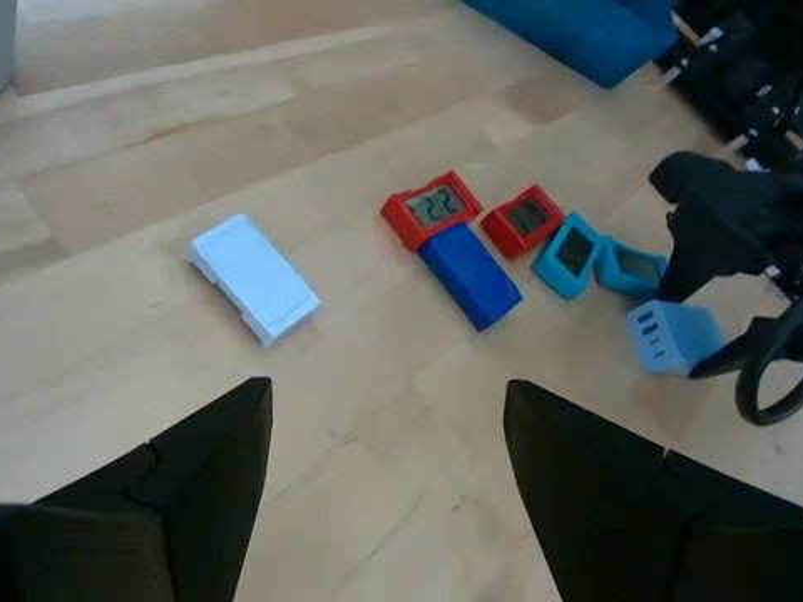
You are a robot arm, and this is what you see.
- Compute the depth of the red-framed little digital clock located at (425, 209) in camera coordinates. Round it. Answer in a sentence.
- It's roughly 34 centimetres from the lens.
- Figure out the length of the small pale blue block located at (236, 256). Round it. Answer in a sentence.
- It comes to about 6 centimetres.
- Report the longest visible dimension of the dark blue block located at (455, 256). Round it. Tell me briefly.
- Approximately 6 centimetres.
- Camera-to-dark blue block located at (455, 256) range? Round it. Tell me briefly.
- Close to 33 centimetres.
